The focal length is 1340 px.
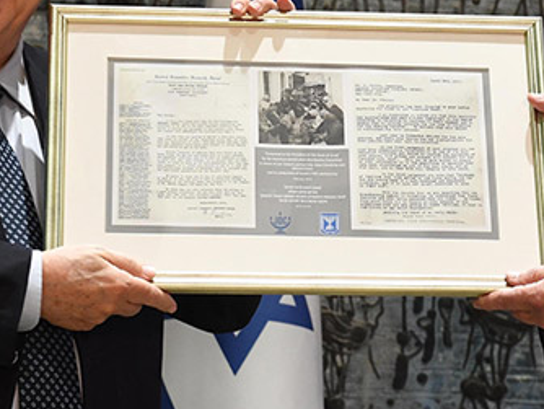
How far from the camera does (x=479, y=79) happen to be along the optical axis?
2421mm

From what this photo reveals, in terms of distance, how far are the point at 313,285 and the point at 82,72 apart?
0.54 meters

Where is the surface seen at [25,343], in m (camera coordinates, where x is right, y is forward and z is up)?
(-0.40, 2.22, -0.23)

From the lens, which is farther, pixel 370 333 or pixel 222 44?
pixel 370 333

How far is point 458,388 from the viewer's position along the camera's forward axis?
12.4 feet

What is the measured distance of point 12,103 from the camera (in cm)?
245

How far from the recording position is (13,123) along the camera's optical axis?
2427 millimetres

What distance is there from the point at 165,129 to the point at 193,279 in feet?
0.91

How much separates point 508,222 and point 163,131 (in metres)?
0.62

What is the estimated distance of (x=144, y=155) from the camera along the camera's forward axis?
2.29 m

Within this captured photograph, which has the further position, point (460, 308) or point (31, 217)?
point (460, 308)

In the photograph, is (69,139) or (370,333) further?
(370,333)

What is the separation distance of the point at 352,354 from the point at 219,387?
0.67 m

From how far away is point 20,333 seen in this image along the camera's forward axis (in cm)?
221

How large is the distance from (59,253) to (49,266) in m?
0.03

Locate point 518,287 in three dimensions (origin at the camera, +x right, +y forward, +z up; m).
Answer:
(0.42, 2.25, -0.14)

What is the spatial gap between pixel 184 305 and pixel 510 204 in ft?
2.18

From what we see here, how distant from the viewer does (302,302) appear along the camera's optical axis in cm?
331

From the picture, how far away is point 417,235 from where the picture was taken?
2.30 metres

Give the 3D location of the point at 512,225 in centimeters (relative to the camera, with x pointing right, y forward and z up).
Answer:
(42, 232, -4)

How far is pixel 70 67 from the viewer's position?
2.32 m
